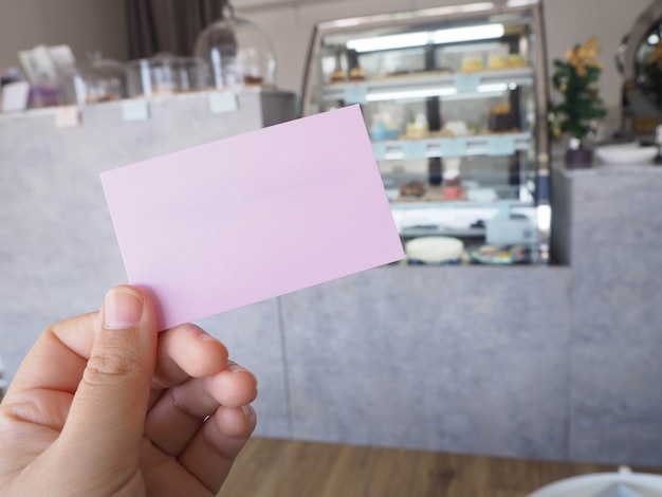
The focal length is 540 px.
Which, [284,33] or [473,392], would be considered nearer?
[473,392]

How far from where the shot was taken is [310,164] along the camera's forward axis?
55cm

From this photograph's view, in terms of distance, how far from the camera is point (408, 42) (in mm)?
2168

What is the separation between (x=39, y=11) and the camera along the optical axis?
386cm

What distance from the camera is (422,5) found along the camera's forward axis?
4336 mm

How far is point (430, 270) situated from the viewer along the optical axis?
204 cm

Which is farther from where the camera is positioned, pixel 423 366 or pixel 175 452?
pixel 423 366

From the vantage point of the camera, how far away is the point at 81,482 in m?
0.52

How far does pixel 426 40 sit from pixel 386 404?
4.84 ft

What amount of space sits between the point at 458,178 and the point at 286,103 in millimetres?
784

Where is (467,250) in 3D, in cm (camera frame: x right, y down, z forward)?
(56, 1, 218)

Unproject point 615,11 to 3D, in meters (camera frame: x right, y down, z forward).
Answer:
(2.14, -1.78, 4.02)

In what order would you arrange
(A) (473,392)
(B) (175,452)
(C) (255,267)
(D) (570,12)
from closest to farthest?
(C) (255,267)
(B) (175,452)
(A) (473,392)
(D) (570,12)

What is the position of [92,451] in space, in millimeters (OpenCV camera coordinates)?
(-229, 195, 516)

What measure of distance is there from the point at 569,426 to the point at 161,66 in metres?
2.15

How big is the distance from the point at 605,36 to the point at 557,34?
0.34 meters

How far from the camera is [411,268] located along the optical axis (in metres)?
2.05

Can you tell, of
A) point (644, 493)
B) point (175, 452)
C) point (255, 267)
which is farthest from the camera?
point (644, 493)

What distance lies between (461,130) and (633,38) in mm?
1390

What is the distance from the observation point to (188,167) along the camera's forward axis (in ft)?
1.77

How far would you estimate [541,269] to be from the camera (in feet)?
6.33

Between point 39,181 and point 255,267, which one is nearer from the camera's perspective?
point 255,267

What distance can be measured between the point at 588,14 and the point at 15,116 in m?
3.97
